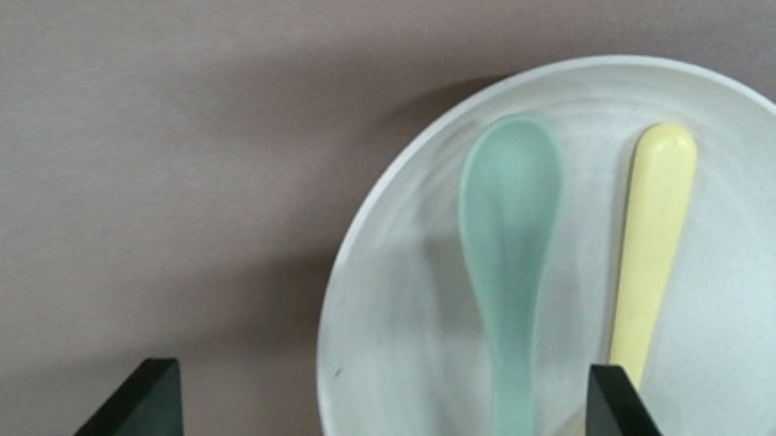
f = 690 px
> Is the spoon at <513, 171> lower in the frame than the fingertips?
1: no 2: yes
1: no
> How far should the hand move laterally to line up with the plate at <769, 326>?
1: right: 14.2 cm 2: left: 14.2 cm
1: right: 14.2 cm
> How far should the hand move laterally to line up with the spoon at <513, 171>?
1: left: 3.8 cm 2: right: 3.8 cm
2: right: 3.8 cm
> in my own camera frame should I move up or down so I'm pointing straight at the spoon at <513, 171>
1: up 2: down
1: up
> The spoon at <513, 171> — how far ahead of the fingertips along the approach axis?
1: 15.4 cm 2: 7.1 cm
2: 7.1 cm
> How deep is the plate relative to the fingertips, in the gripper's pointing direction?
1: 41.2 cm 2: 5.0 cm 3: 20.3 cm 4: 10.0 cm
4: 10.0 cm
